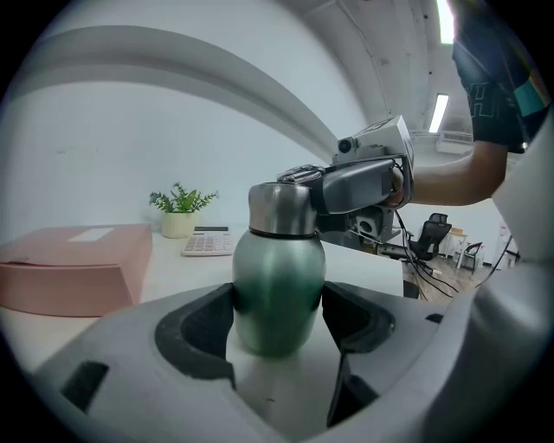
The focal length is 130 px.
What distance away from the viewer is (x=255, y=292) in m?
0.067

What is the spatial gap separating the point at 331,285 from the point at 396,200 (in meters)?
0.121

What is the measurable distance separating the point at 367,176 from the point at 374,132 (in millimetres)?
101

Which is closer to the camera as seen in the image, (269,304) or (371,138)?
(269,304)

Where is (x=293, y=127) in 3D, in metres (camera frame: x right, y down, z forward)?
(0.121, -0.639, 0.787)

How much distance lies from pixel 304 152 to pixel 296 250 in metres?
0.995

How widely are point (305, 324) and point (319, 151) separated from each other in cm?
124.0

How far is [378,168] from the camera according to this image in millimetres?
76

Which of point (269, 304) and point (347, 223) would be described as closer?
point (269, 304)

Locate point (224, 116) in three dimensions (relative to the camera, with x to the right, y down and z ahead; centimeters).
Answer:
(-23.4, -47.0, 47.6)

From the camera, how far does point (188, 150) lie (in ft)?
1.354

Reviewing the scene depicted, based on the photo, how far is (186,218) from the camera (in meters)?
0.361

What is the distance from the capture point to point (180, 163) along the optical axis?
404 millimetres

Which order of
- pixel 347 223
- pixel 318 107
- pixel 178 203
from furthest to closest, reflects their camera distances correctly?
pixel 318 107, pixel 178 203, pixel 347 223

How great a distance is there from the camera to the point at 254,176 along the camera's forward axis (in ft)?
2.109

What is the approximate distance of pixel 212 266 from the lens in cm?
22.0

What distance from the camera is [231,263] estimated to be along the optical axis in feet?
0.792

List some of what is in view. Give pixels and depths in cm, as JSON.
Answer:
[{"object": "travel cup", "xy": [278, 293], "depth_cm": 6.5}, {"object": "lid", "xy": [281, 208], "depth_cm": 6.8}]
